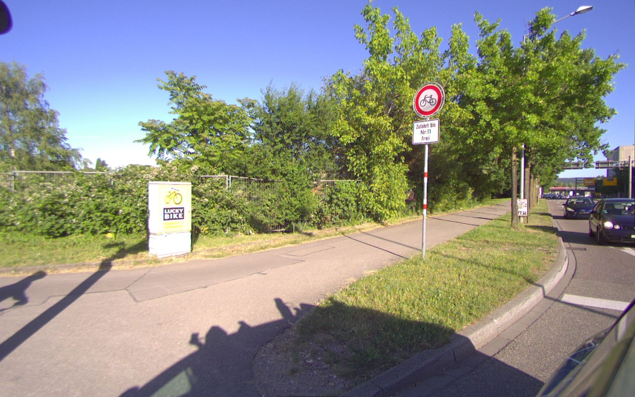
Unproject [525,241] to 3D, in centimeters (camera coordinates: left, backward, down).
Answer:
(-614, -951, 131)

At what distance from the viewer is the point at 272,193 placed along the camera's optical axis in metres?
11.8

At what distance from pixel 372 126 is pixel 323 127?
2123 millimetres

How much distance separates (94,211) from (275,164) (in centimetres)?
554

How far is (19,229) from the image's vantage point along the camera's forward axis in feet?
35.6

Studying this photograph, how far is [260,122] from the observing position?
12.0 m

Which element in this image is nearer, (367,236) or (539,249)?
(539,249)

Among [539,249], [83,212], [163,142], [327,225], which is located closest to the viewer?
[539,249]

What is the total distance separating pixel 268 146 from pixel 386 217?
5.71m

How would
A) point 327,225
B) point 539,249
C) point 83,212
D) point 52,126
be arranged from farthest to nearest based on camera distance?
1. point 52,126
2. point 327,225
3. point 83,212
4. point 539,249

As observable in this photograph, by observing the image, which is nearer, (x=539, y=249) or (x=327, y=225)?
(x=539, y=249)

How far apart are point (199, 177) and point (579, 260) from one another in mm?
10595

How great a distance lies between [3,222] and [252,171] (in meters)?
7.67

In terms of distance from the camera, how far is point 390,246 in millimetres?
8598

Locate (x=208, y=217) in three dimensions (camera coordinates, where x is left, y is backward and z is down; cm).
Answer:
(318, -994, 66)

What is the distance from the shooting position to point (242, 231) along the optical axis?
1081 centimetres

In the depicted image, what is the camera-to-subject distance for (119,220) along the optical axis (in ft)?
31.0

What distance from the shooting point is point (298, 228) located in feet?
40.1

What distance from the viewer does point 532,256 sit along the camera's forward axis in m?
7.03

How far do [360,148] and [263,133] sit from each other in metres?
4.08

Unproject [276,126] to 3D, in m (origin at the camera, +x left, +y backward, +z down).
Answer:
(1.23, -11.12, -2.23)

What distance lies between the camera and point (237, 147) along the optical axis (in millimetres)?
12955

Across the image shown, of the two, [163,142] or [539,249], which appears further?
[163,142]
